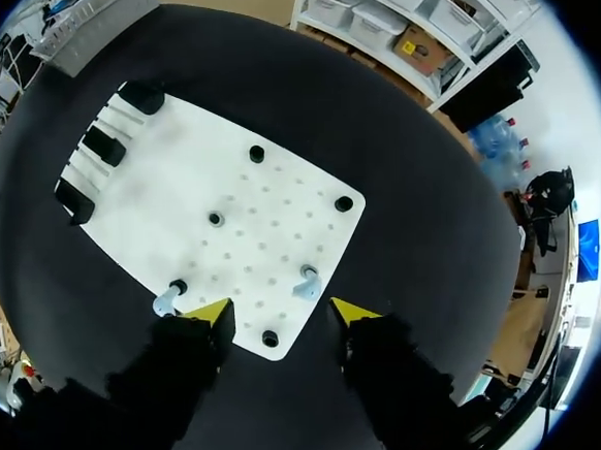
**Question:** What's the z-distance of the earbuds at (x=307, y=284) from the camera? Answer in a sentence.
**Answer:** The distance from the camera to the earbuds at (x=307, y=284) is 5.2 inches.

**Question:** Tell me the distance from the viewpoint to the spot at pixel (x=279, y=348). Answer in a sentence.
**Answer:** Looking through the camera, the spot at pixel (x=279, y=348) is about 6.1 inches away.

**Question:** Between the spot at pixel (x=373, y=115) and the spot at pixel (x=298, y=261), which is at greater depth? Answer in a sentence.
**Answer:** Between the spot at pixel (x=373, y=115) and the spot at pixel (x=298, y=261), the more distant from the lens is the spot at pixel (x=373, y=115).

